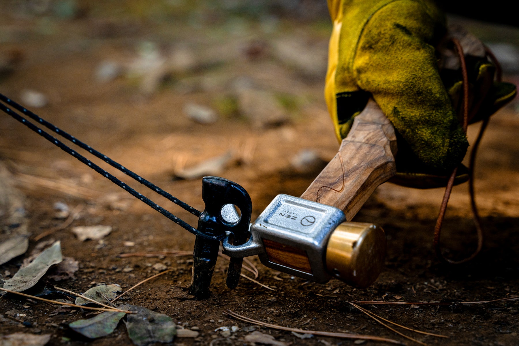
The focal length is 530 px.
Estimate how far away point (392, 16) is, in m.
0.393
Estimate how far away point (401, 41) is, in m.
0.384
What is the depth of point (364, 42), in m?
0.395
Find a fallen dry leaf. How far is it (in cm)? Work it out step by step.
Position in the image: (35, 269)
Opposite edges: (10, 289), (60, 248)
Apparent size = √((60 − 10)² + (289 − 248)²) = 65 px
Physical size ≈ 4.9 cm
Distance from the camera = focal length × physical size ÷ apparent size = 530 × 4.9 ÷ 65 = 40.0 cm
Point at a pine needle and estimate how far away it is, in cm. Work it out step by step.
Position in the image: (400, 325)
Opposite edges: (350, 303), (447, 337)
Apparent size = √((447 − 350)² + (337 − 303)²) = 103 px
Physical size ≈ 7.2 cm
Distance from the camera = focal length × physical size ÷ apparent size = 530 × 7.2 ÷ 103 = 37.0 cm
